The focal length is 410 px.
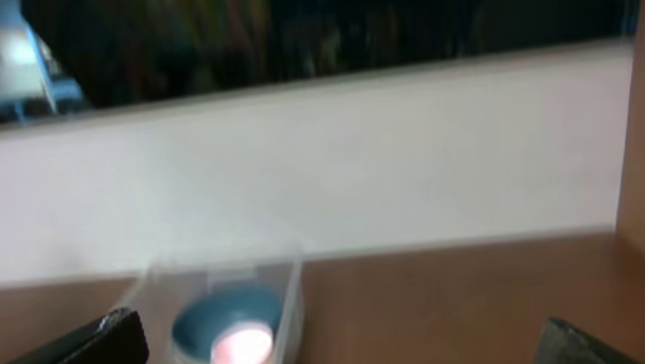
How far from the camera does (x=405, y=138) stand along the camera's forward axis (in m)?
0.838

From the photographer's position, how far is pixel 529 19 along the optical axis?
2.502ft

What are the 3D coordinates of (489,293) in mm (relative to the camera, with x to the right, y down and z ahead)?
(302, 203, 724)

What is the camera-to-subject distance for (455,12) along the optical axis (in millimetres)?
771

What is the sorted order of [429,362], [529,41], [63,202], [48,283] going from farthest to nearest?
[48,283], [63,202], [529,41], [429,362]

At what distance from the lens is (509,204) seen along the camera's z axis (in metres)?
0.866

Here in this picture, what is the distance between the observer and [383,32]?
2.605ft

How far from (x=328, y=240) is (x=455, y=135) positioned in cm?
35.8

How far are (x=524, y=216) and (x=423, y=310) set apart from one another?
340 mm

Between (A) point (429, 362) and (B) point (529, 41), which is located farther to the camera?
(B) point (529, 41)

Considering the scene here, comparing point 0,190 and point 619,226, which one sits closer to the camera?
point 619,226

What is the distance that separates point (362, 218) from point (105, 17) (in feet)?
2.169

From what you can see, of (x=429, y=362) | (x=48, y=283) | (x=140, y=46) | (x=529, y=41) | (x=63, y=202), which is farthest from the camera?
(x=48, y=283)

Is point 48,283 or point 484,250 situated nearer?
point 484,250

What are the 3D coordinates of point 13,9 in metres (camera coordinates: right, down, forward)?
(-0.609, -0.339, 0.833)

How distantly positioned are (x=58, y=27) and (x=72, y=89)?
0.120 m

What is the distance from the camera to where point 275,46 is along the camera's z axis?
819mm

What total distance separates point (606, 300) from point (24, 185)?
1.212 metres

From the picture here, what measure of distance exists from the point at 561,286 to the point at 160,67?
2.868 ft

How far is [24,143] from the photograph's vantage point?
0.920m

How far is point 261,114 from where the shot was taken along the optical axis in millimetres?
847

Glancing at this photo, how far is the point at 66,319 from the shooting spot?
868 mm

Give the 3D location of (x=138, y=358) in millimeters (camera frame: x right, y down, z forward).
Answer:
(-43, 41, 95)
